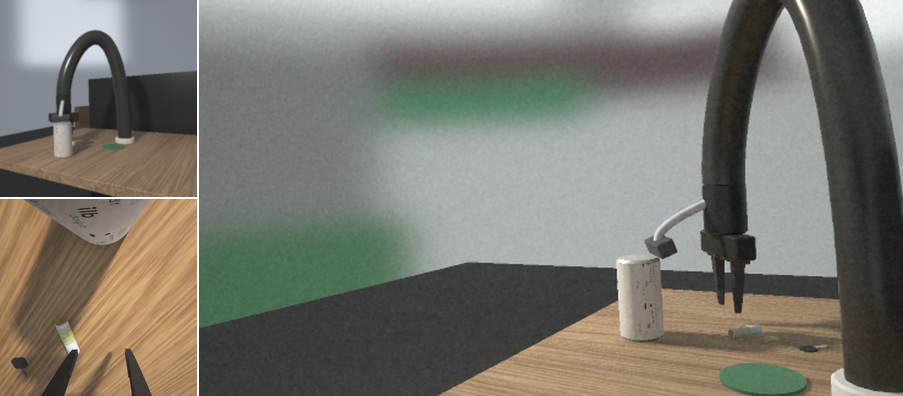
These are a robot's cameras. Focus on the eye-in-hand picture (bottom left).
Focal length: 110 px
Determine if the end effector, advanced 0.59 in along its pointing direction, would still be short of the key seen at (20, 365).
yes
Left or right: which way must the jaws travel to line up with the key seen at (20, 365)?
left
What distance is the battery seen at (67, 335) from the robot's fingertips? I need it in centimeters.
around 4.7 cm
